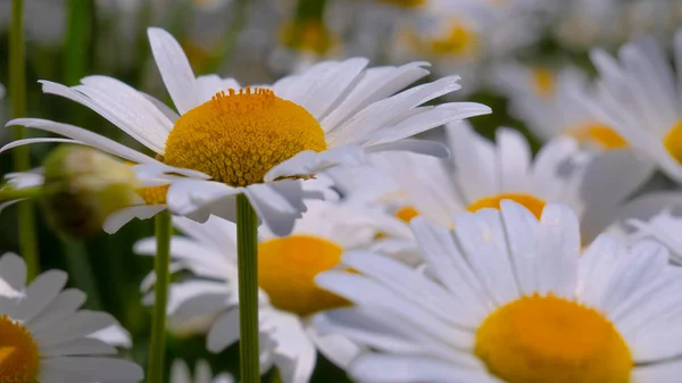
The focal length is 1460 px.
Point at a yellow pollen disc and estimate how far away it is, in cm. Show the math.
Position in the image: (242, 135)
Edges: (166, 147), (321, 126)
Size in pixels = sqrt((321 - 166)^2 + (147 - 126)^2) = 156 px
Physical size: about 1.8 cm
Depth = focal length * physical size / size in pixels = 1460 * 1.8 / 156 = 16.8 cm
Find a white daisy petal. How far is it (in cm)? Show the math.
Position in the image: (84, 138)
Edges: (8, 122), (157, 161)
Size in pixels = sqrt((157 - 8)^2 + (161 - 122)^2) = 154 px
Physical size: about 1.7 cm
Depth = focal length * physical size / size in pixels = 1460 * 1.7 / 154 = 16.1 cm
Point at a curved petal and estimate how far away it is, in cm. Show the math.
Position in the image: (173, 68)
Edges: (156, 27), (190, 108)
Size in pixels = sqrt((190 - 156)^2 + (108 - 27)^2) = 88 px
Physical size: about 1.1 cm
Depth = focal length * physical size / size in pixels = 1460 * 1.1 / 88 = 18.3 cm
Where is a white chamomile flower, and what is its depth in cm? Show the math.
Position in the image: (517, 177)
Edges: (374, 159), (667, 202)
Size in pixels = sqrt((667 - 374)^2 + (202 - 159)^2) = 296 px
Physical size: about 4.6 cm
Depth = focal length * physical size / size in pixels = 1460 * 4.6 / 296 = 22.7 cm
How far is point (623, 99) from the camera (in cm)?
24.6
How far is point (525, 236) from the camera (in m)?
0.168
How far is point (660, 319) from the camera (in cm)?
16.0
